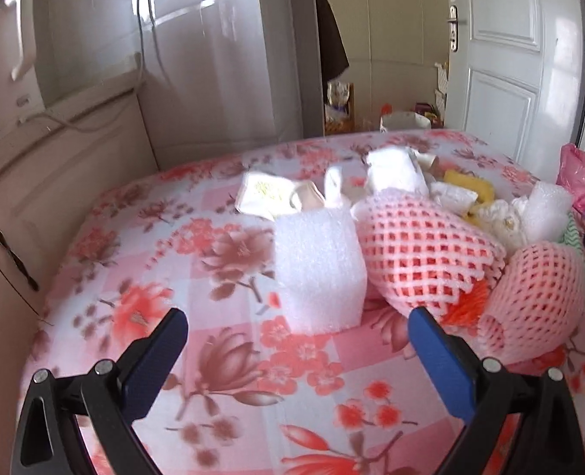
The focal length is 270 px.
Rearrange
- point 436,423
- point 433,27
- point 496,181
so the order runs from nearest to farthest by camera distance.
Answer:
point 436,423 → point 496,181 → point 433,27

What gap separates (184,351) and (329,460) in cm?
13.1

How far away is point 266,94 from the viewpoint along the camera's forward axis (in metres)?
0.431

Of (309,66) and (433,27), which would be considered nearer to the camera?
(309,66)

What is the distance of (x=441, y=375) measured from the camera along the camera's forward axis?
0.244ft

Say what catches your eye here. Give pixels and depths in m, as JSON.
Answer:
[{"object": "white foam block", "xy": [319, 269], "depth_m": 0.148}]

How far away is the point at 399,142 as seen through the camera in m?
0.436

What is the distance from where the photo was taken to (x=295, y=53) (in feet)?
1.699

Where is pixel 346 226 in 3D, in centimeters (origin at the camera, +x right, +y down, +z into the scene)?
(3.4, -0.7, 16.5)

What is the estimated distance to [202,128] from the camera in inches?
19.78

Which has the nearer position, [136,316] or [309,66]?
[136,316]

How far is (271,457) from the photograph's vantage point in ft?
0.389

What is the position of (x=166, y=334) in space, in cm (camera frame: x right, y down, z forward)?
(-5.0, 3.8, 9.1)

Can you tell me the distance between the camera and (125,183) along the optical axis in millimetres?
488

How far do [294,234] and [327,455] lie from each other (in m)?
0.141

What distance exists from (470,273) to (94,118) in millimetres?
584

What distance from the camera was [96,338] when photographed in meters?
0.186

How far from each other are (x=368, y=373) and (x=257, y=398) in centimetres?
7.5
